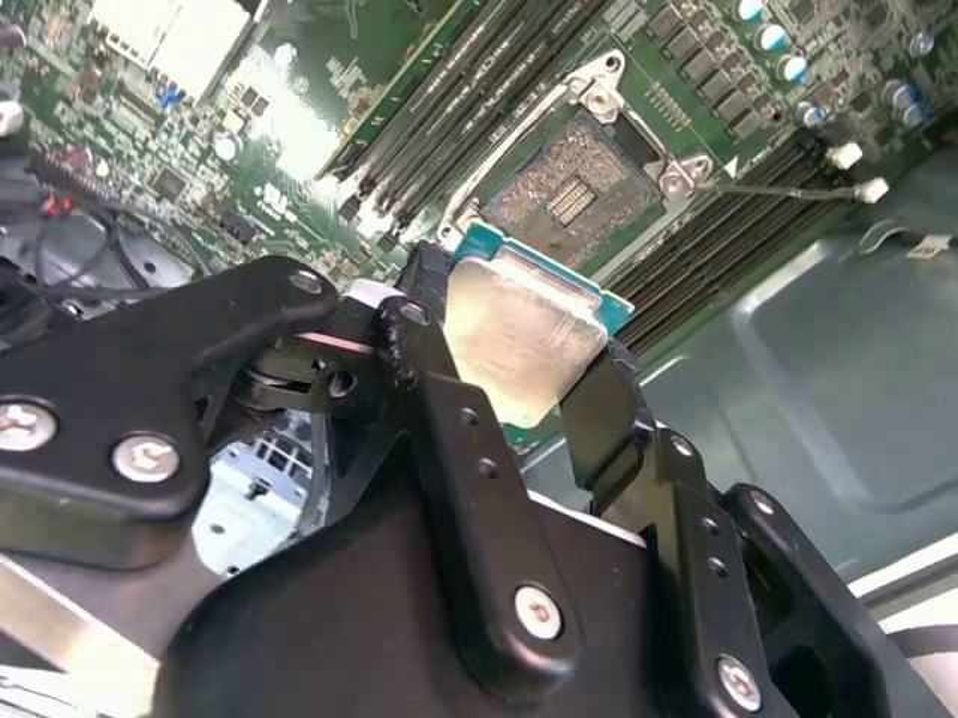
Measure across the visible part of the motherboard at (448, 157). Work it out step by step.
True span ≈ 36.6 cm
Opposite edges: (38, 157), (922, 157)
Span in the image = 922 - 38 = 884 px
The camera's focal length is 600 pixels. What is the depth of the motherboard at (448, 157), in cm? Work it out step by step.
Depth = focal length × true span / span in the image = 600 × 36.6 / 884 = 24.8 cm
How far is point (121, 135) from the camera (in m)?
0.244
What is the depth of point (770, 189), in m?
0.241
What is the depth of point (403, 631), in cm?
6.1
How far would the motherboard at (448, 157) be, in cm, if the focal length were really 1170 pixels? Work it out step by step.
Depth = focal length × true span / span in the image = 1170 × 36.6 / 884 = 48.4 cm
